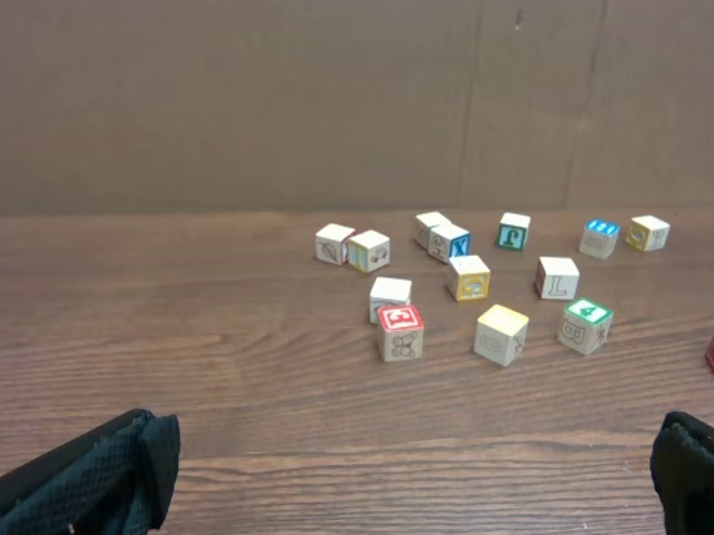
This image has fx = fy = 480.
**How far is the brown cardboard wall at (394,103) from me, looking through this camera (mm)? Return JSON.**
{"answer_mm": 572}

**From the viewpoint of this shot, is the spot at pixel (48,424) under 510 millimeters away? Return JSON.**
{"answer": true}

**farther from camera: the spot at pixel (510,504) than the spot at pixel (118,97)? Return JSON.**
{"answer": false}

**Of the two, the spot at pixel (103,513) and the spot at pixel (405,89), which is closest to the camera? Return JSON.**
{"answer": "spot at pixel (103,513)"}

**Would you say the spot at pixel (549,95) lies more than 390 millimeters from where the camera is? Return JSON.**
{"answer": true}

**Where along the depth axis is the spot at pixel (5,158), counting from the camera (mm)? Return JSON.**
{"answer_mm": 607}

